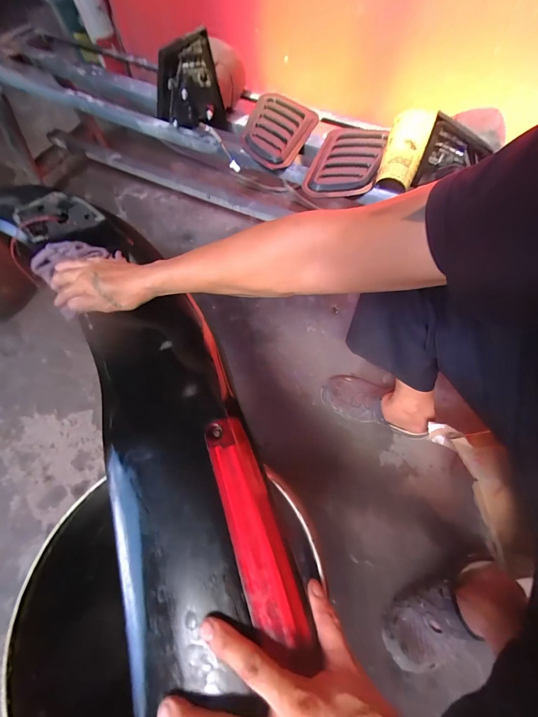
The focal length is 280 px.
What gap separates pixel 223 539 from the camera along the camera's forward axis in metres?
0.266

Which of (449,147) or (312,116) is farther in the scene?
(312,116)

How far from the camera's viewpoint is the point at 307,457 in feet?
2.203

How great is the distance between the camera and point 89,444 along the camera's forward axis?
26.70 inches

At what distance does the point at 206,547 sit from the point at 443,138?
2.123 ft

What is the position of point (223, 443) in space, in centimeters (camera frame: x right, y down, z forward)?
(-5.0, 9.3, 30.5)

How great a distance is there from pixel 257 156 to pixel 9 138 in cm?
86.1

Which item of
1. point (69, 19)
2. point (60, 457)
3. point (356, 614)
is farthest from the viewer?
point (69, 19)

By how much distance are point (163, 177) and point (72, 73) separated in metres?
0.298

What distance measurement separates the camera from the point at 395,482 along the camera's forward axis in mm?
647

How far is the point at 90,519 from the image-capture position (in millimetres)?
409

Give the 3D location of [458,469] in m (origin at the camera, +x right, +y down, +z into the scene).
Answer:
(0.445, 0.260, 0.656)

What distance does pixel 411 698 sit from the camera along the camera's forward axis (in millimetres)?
500

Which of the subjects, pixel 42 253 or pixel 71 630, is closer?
pixel 71 630

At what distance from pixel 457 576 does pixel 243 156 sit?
977mm

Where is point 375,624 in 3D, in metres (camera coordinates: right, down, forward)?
(0.202, 0.507, 0.532)

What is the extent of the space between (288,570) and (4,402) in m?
0.842

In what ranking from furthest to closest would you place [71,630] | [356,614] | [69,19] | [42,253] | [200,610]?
[69,19], [356,614], [42,253], [71,630], [200,610]

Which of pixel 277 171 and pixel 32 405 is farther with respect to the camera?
pixel 32 405

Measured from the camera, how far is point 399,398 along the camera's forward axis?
607mm

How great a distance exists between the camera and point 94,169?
1046mm

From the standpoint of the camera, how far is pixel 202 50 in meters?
0.508

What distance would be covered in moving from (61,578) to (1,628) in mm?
390
